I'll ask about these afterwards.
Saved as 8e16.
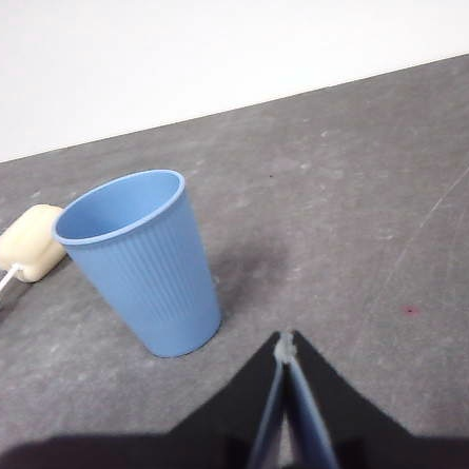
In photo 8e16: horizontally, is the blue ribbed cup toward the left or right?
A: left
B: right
A
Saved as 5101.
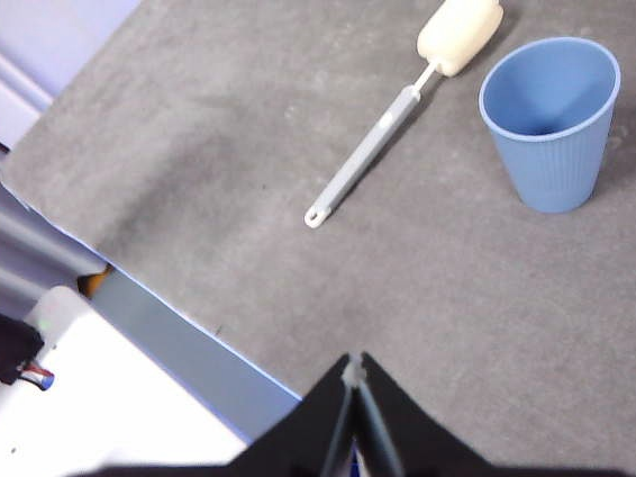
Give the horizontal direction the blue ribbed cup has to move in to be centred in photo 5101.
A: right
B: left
B
